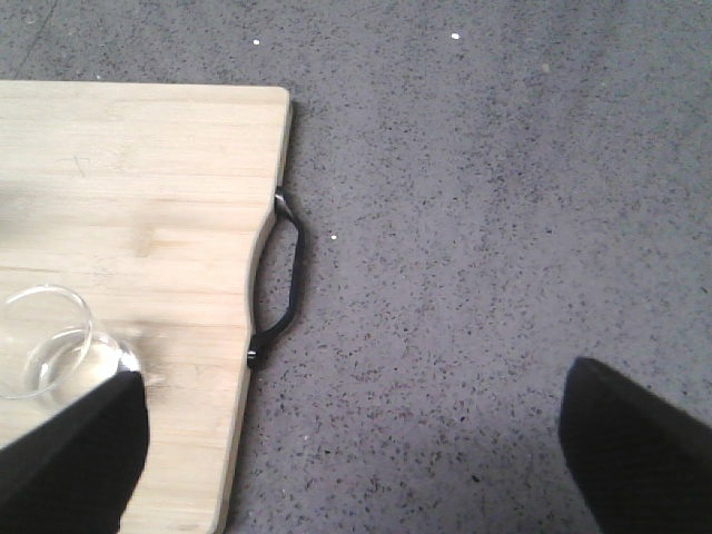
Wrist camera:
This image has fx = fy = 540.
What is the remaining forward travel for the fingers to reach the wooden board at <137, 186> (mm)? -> 228 mm
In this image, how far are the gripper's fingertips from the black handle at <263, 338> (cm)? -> 17.6 cm
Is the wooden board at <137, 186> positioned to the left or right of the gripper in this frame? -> left
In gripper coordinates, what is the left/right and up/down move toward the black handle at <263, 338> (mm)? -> left 49 mm, down 70 mm
